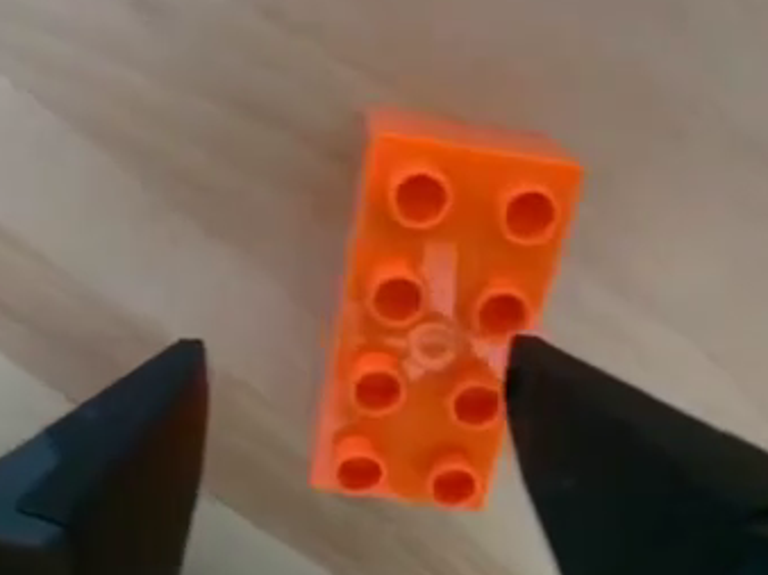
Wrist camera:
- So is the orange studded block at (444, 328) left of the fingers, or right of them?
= right
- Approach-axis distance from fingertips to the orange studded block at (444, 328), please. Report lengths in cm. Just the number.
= 1.6
